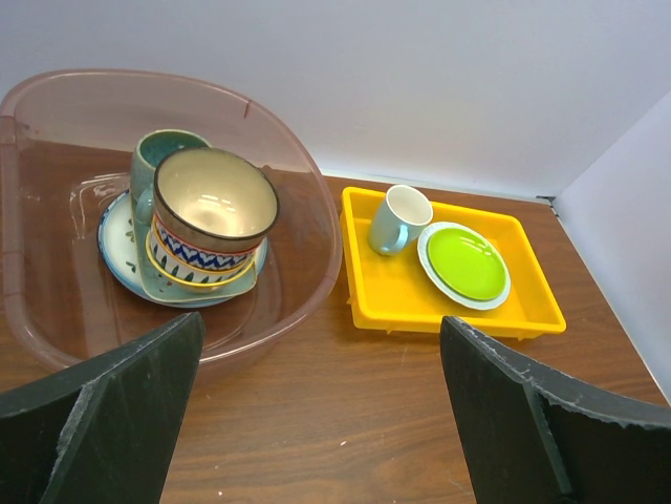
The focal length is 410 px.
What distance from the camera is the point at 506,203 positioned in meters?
0.940

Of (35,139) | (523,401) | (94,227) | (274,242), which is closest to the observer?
(523,401)

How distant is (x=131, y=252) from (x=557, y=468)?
1.728 feet

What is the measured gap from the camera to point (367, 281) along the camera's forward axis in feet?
2.168

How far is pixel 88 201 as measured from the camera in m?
0.574

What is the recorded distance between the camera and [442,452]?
54.1 centimetres

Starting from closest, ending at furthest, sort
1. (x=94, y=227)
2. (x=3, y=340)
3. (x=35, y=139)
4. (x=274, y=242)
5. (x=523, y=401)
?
(x=523, y=401), (x=3, y=340), (x=35, y=139), (x=94, y=227), (x=274, y=242)

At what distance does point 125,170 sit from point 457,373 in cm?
64.4

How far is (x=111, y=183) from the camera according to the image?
23.75 inches

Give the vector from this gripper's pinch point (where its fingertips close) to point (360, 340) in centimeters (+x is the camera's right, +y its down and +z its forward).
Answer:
(3.4, 10.0, 44.9)

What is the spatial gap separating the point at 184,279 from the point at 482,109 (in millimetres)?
632

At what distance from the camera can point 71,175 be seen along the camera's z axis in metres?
0.587

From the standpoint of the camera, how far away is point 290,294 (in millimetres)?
603

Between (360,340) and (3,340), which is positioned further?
(360,340)

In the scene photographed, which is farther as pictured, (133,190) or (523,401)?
(133,190)

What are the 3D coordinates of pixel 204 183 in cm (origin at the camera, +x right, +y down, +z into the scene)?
(-14.7, -7.7, 43.8)

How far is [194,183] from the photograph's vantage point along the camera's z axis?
43.1 cm

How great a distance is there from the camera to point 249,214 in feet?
1.458

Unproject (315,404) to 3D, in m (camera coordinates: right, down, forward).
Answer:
(-0.035, 0.190, 0.520)

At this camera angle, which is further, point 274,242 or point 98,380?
point 274,242

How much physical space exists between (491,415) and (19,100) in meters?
0.558

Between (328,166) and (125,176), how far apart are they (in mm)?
370

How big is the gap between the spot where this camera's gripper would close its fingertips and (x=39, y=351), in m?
0.280

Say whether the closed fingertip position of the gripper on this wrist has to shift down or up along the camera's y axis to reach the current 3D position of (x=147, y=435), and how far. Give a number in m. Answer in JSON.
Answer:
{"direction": "down", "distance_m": 0.022}

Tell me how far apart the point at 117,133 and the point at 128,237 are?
19.0cm

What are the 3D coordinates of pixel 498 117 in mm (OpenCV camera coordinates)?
(307, -271, 797)

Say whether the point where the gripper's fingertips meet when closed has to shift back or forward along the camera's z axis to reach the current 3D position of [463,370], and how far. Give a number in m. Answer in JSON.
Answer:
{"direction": "back", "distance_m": 0.028}
